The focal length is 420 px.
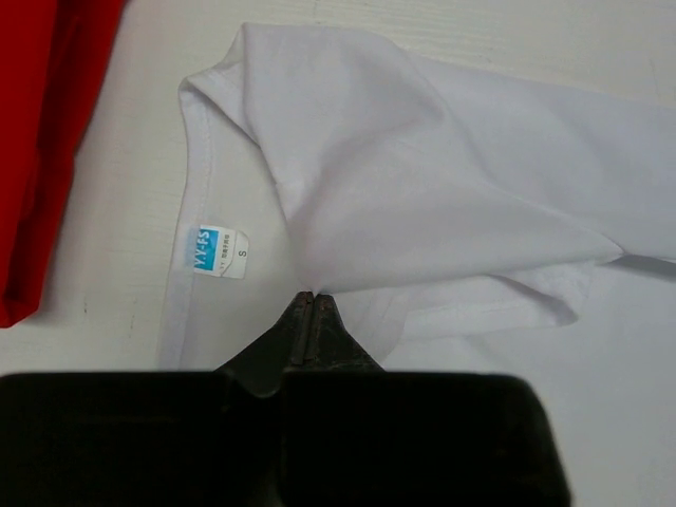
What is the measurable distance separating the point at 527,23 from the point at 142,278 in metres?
0.252

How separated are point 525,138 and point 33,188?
24.1cm

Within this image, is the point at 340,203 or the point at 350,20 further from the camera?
the point at 350,20

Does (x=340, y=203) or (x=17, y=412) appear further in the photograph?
(x=340, y=203)

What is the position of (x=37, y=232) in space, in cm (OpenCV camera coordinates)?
(-13.4, -1.1, 18.8)

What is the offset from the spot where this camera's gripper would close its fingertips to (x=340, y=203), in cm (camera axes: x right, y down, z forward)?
(1.0, -4.2, 4.8)

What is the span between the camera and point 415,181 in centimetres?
20.3

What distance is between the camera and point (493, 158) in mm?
218

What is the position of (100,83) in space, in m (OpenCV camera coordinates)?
(-0.119, -0.090, 0.213)

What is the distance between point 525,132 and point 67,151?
23.6 centimetres

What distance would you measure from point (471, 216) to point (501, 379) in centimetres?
18.4

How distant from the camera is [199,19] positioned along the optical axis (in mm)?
221

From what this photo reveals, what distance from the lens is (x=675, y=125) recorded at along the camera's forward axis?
228 mm

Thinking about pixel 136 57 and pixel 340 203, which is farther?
pixel 136 57

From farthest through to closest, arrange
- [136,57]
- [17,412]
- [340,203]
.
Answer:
[136,57] > [340,203] > [17,412]

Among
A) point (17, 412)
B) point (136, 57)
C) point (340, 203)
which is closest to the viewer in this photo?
point (17, 412)

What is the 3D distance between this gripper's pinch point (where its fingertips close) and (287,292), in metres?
0.067

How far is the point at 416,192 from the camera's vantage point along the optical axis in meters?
0.203

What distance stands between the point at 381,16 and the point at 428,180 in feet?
0.325

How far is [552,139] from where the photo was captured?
0.224 metres

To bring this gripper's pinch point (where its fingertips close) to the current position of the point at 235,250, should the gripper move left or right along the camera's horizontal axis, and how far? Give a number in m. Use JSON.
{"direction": "left", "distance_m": 0.044}

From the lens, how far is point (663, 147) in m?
0.229

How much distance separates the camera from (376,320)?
21.4cm

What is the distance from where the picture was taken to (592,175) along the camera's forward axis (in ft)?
0.737

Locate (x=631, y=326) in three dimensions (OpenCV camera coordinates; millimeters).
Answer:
(163, 37, 221)

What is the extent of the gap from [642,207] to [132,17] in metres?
0.294

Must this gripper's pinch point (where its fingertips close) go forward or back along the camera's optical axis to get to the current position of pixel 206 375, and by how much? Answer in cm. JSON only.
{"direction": "back", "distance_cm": 11.2}
